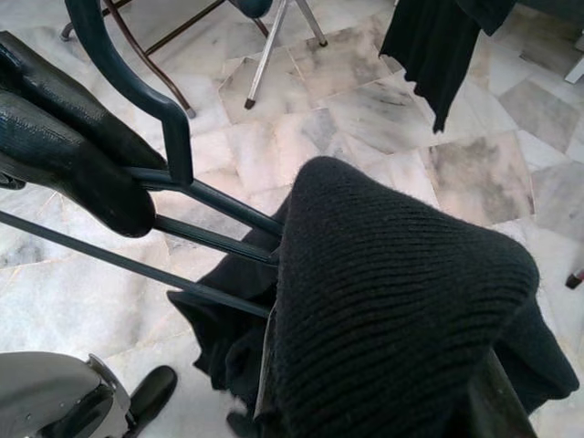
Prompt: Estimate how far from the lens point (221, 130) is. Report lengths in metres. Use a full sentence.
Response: Seen from the camera, point (221, 130) lies at a depth of 1.114 metres.

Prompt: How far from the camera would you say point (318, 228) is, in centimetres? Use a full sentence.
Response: Relative to the camera, point (318, 228) sits at a depth of 6.5 centimetres.

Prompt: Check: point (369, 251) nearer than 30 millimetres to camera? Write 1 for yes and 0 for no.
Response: 0

